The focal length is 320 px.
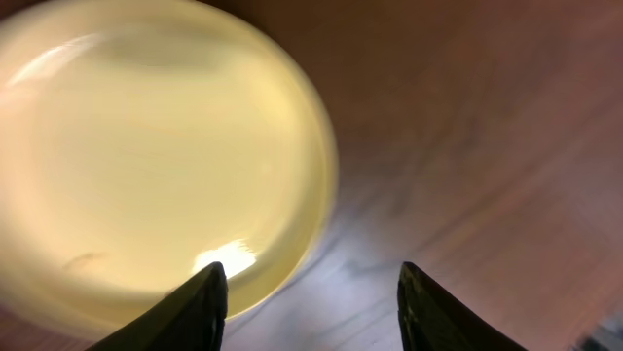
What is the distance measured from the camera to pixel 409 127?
0.701 feet

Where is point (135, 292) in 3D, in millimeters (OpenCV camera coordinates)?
(-107, 74, 195)

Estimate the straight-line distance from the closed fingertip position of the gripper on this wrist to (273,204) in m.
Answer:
0.108

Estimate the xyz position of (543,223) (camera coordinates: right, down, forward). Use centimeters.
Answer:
(20.2, 4.3, 26.9)

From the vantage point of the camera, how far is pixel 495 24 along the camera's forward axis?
8.27 inches

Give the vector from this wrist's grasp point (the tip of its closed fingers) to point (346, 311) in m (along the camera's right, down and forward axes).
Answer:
(0.029, 0.070, 0.146)

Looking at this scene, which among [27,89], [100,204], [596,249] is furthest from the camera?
[596,249]

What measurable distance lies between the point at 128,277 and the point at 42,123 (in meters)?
0.097

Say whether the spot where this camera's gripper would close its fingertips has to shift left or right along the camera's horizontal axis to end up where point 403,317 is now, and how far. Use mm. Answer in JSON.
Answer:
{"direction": "right", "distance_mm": 27}

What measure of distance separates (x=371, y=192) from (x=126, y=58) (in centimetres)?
16.6

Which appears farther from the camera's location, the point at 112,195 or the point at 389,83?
the point at 389,83

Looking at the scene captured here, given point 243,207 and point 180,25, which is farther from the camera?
point 243,207

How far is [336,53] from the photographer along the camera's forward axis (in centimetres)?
18.9

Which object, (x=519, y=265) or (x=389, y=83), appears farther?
(x=519, y=265)

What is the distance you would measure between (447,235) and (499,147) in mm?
77

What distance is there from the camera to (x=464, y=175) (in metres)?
0.235

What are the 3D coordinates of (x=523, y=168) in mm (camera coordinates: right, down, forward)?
(169, -5, 247)

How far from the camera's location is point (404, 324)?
0.089 meters

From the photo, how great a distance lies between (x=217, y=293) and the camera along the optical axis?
0.080 m

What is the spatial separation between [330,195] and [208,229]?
0.080 metres

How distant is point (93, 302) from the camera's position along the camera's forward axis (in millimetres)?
192

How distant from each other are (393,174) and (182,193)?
0.138 meters

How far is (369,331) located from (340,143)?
156mm

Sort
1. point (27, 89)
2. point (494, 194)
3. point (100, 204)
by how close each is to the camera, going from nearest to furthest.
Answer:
point (27, 89), point (100, 204), point (494, 194)

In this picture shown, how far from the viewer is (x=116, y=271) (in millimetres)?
188

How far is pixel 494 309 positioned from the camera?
0.282m

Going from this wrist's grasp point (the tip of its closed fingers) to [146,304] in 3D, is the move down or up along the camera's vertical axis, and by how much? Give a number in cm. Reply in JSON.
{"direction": "down", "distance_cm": 4.8}
